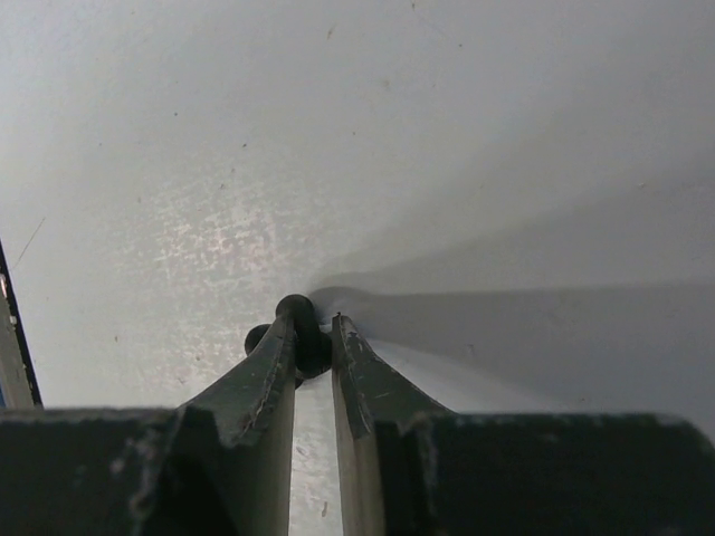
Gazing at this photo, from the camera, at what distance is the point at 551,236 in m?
0.12

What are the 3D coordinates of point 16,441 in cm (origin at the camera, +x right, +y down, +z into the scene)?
(-2.3, 1.2, 3.1)

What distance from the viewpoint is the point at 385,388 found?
0.09 metres

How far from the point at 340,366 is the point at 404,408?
0.02m

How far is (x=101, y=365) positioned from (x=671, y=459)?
10.80 inches

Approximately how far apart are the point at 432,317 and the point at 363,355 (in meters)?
0.04

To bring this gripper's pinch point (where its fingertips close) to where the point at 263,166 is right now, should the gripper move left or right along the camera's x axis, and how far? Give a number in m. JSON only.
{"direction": "left", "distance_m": 0.019}

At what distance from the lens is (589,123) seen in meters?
0.11

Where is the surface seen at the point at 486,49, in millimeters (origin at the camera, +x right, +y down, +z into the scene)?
(30, -52, 116)

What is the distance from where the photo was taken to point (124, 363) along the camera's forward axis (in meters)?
0.24

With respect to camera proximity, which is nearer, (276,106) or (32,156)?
(276,106)

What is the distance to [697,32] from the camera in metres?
0.10

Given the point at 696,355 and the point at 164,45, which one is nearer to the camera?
the point at 696,355

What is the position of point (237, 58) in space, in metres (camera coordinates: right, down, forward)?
(-0.040, -0.070, 0.158)

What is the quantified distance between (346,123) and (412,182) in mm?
27

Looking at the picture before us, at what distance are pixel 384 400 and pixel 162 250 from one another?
15.0 centimetres

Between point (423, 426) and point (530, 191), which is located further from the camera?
point (530, 191)

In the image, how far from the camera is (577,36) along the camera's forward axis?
106 mm

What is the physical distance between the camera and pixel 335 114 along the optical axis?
14.2 cm

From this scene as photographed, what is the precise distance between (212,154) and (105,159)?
0.245 feet

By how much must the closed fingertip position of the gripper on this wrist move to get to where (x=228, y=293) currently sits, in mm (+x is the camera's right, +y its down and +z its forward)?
(-37, -8, 34)

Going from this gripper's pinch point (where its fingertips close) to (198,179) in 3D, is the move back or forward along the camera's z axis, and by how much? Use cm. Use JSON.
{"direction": "forward", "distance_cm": 3.1}

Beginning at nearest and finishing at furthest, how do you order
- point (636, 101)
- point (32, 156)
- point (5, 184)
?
point (636, 101) < point (32, 156) < point (5, 184)

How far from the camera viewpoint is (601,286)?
0.370 feet

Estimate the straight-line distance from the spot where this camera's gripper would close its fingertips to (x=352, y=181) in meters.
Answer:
0.04

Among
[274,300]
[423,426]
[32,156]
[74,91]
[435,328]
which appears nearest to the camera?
[423,426]

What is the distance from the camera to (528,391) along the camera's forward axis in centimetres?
12.6
